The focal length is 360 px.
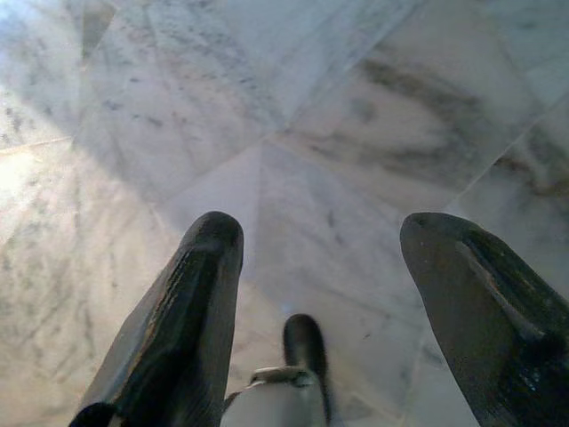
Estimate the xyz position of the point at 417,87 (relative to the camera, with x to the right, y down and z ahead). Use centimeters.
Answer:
(25.2, -23.9, 68.8)

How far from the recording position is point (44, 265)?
71.5 centimetres

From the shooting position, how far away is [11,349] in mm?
703

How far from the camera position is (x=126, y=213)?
0.709m

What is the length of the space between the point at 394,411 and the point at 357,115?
533mm

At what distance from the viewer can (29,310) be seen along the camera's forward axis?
70.8 cm

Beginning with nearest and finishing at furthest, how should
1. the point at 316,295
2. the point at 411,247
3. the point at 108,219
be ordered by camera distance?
the point at 411,247, the point at 316,295, the point at 108,219

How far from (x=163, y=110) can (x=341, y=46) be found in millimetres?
379

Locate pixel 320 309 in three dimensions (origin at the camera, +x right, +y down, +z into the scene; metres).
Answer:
(0.062, 0.174, 0.649)

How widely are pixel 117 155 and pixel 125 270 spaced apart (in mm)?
234

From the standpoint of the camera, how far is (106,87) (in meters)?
0.753

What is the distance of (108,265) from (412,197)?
23.39 inches

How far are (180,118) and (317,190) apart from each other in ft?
1.025

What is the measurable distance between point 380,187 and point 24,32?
2.777ft

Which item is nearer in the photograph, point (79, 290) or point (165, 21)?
point (79, 290)

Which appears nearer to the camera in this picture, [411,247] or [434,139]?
[411,247]

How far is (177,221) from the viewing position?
2.280 ft

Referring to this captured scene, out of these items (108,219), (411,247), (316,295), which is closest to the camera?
(411,247)

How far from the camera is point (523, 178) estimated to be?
2.160 ft

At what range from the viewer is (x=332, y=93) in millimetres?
694

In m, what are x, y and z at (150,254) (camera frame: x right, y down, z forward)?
(-0.260, 0.082, 0.692)

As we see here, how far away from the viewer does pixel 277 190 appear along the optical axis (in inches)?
26.75
